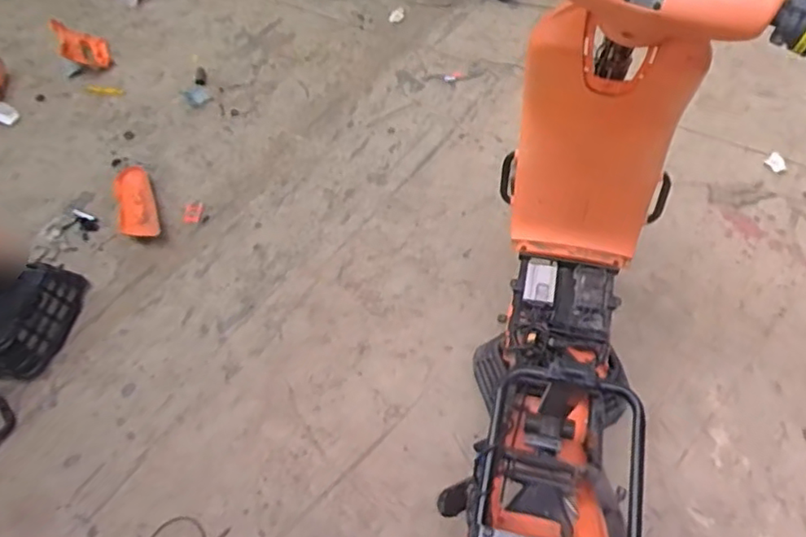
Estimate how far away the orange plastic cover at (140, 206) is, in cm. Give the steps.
Edges: (132, 165), (141, 238)
True size ≈ 19.7 cm
Size in pixels = √((141 − 132)² + (238 − 165)²) = 74 px
Focal length ≈ 600 px
Distance = focal length × true size / size in pixels = 600 × 19.7 / 74 = 159.7 cm
